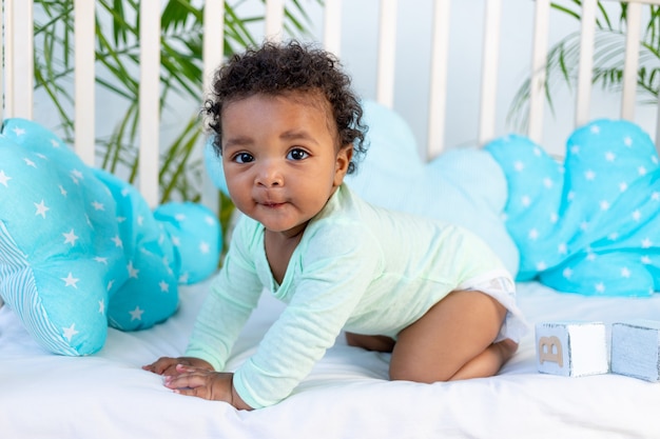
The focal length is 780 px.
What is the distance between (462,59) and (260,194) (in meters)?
1.53

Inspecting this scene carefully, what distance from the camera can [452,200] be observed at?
1494mm

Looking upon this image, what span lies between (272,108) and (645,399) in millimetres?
538

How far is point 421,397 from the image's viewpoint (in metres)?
0.85

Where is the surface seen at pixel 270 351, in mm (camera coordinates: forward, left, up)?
(840, 65, -143)

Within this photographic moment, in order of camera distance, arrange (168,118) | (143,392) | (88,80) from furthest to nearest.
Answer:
(168,118), (88,80), (143,392)

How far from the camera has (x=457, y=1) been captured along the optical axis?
88.9 inches

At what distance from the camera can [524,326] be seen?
1070 mm

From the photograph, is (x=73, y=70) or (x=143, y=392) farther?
(x=73, y=70)

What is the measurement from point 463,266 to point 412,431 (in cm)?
28

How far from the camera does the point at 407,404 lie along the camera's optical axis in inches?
33.1

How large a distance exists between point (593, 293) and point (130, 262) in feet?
2.75

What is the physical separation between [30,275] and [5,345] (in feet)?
0.36

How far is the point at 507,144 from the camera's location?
5.25 ft

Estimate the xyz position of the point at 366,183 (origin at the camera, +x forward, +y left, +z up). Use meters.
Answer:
(1.46, -0.07, 0.07)

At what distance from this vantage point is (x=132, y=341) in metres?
1.12

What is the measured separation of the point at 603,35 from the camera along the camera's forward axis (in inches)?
88.2

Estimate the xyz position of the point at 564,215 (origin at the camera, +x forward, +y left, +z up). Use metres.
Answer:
(1.54, -0.47, 0.01)

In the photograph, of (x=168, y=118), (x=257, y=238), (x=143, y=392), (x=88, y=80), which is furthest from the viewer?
(x=168, y=118)

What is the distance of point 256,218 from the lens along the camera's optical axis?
88 centimetres

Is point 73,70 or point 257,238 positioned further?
point 73,70

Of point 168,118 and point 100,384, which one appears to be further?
point 168,118

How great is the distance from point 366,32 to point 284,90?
1.41m
